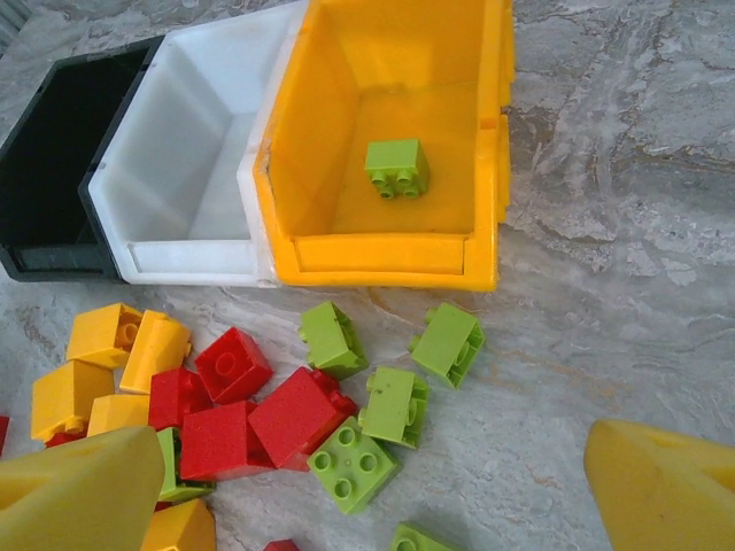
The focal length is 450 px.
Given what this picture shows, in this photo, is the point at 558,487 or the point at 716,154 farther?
the point at 716,154

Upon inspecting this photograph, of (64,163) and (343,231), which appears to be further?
(64,163)

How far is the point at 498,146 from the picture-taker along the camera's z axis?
19.2 centimetres

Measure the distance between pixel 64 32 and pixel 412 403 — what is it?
2.266 feet

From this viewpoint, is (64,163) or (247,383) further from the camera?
(64,163)

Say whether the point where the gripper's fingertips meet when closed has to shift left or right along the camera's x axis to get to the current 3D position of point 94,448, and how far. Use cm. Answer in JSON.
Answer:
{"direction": "left", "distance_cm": 5.0}

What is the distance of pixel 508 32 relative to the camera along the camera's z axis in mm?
240

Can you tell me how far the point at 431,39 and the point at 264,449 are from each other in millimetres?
265

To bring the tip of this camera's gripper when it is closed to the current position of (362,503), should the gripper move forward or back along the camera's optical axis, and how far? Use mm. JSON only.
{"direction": "forward", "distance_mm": 113}

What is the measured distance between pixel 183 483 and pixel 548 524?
0.174 metres

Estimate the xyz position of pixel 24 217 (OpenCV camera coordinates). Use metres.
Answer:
(-0.265, -0.045, 0.342)

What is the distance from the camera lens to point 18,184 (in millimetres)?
338

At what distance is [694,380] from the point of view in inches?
7.67

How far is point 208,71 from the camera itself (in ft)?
1.125

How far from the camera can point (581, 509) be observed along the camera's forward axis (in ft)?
0.617

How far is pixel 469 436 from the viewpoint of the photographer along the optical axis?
0.706ft

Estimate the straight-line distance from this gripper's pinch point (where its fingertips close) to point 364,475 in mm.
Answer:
124

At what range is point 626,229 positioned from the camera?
0.234 metres

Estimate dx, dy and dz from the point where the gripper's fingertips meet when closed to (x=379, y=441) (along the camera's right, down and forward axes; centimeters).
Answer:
(0.4, 4.5, 12.4)

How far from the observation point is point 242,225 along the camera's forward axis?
12.75 inches

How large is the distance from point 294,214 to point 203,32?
0.168 meters

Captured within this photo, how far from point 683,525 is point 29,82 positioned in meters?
0.745

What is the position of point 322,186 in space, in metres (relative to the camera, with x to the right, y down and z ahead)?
(-0.029, -0.056, 0.279)

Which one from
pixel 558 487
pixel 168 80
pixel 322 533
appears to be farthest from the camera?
pixel 168 80

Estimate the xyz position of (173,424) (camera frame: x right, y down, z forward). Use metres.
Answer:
(-0.104, 0.079, 0.236)

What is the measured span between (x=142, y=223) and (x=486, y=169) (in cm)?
22.9

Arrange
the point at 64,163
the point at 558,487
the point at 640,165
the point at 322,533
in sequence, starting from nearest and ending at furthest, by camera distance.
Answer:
1. the point at 558,487
2. the point at 322,533
3. the point at 640,165
4. the point at 64,163
